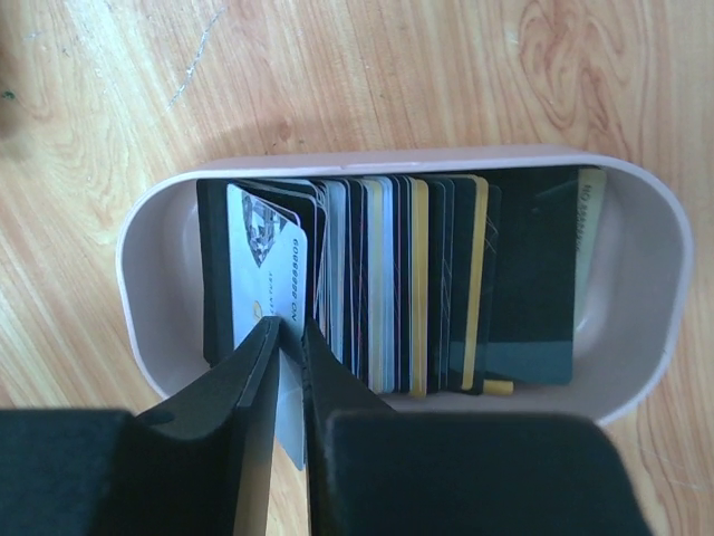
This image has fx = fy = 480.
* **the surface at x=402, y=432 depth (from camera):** 33 mm
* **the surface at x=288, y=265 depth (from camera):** 145 mm
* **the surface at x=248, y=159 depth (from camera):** 175 mm
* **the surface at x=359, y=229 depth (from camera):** 167 mm
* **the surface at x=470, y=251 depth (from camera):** 177 mm
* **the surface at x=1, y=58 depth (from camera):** 179 mm
